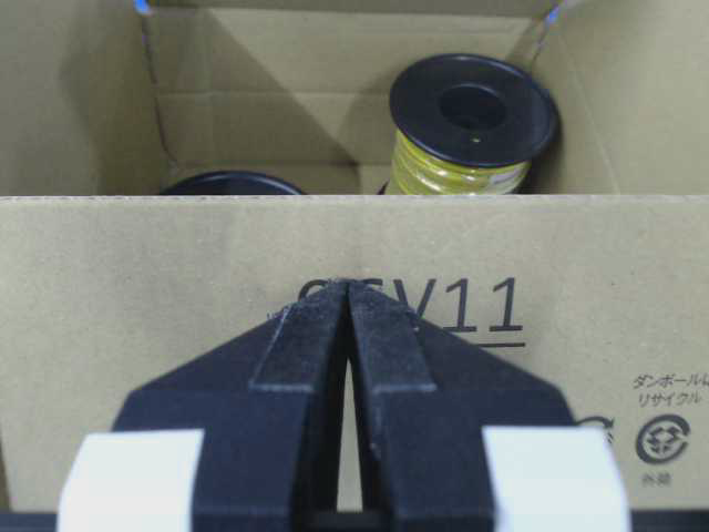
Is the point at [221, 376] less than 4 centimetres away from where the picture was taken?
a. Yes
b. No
b

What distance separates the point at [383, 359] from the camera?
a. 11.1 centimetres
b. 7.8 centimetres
a

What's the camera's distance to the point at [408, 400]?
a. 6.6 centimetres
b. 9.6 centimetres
b

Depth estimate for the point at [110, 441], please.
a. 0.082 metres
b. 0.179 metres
a

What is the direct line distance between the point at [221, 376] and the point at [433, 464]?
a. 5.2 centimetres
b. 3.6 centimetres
b

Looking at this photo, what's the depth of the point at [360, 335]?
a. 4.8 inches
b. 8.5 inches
a

